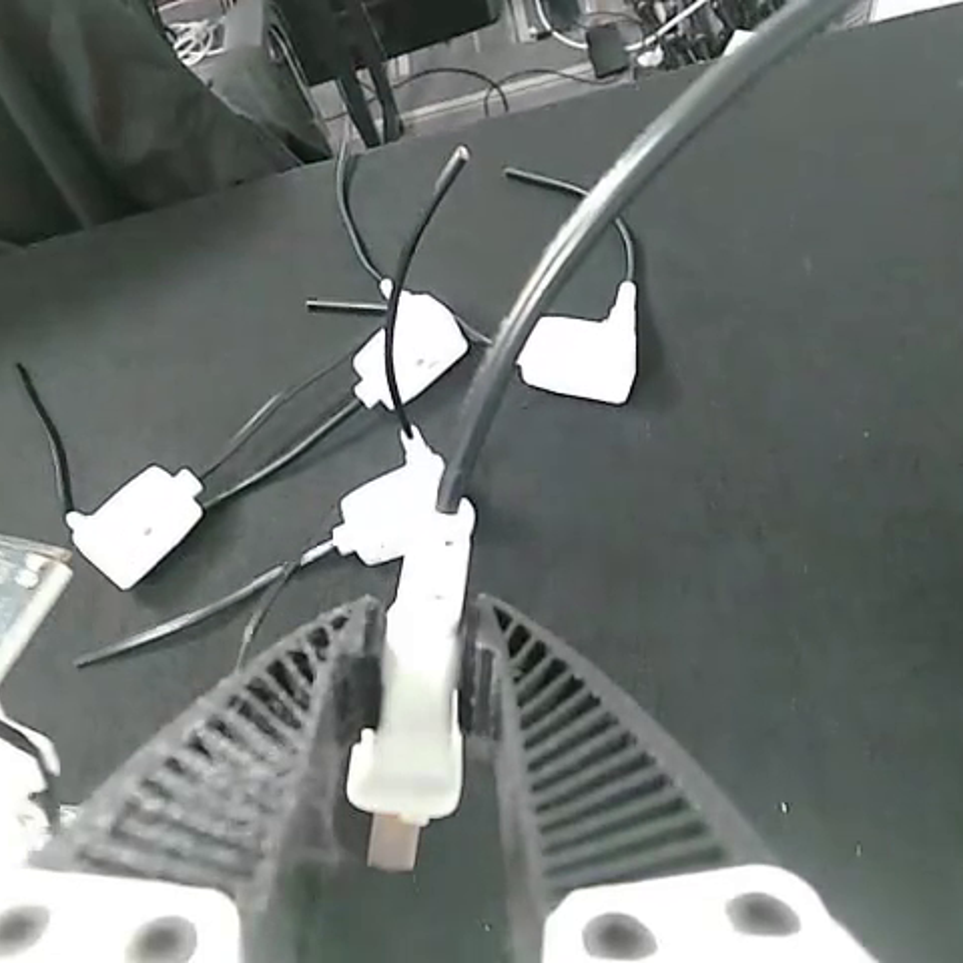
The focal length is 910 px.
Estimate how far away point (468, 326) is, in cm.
42.2
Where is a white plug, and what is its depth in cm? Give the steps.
Location: (153, 510)
Opposite edges: (89, 561), (188, 469)
Size in pixels = sqrt((188 - 89)^2 + (561 - 469)^2) = 135 px
Physical size ≈ 5.7 cm
Depth = focal length * physical size / size in pixels = 910 * 5.7 / 135 = 38.4 cm
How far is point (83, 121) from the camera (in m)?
0.53
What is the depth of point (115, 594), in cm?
40.6
